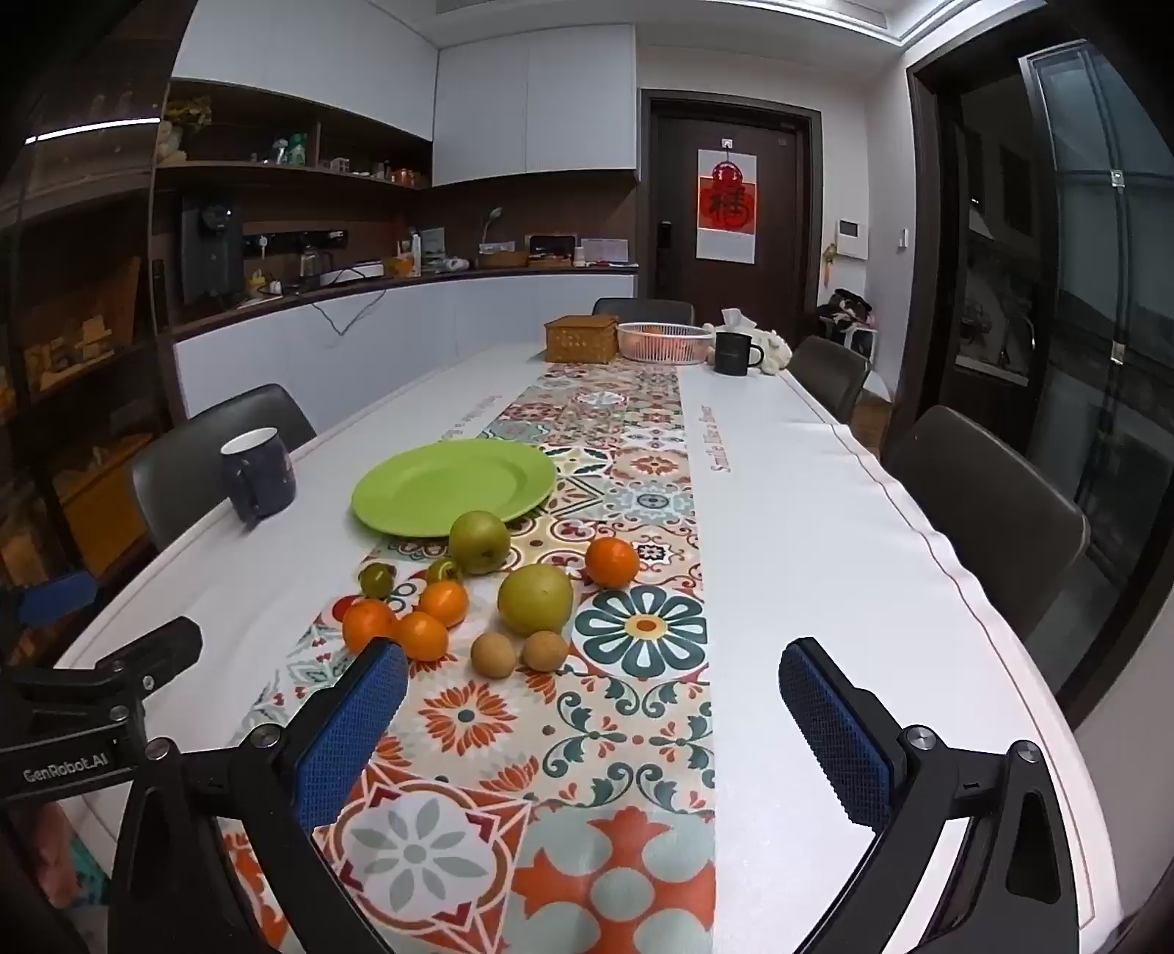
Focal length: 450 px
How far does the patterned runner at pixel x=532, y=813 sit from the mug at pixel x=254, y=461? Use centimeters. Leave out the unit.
44.0
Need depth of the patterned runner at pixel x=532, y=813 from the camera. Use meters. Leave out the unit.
0.183
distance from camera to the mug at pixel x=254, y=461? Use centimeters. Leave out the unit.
38.7
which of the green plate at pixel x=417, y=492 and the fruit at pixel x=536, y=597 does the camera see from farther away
green plate
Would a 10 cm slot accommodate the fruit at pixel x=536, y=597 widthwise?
yes
